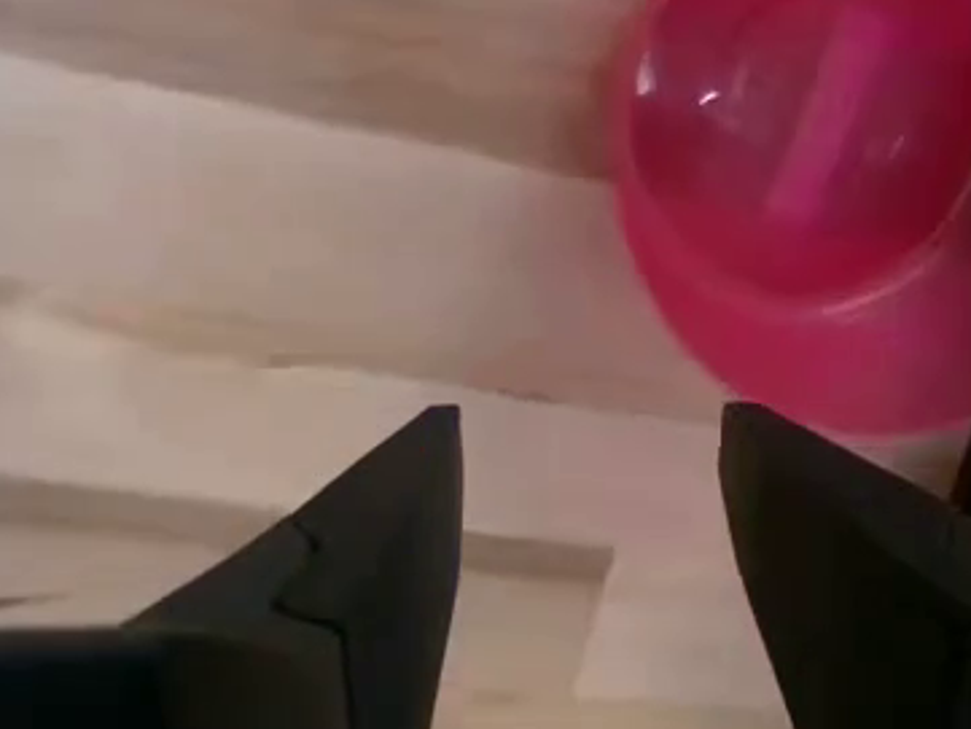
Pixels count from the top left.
Need the left-right offset of the red-pink bowl at column 923, row 98 wrt the fingertips. Roughly is fine. right 83 millimetres
My hand camera: how far up or down to the red-pink bowl at column 923, row 98 from my aim? Roughly is fine. up 27 millimetres
What forward distance along the tool axis separates the fingertips from the red-pink bowl at column 923, row 98? Roughly is fine. 106 millimetres
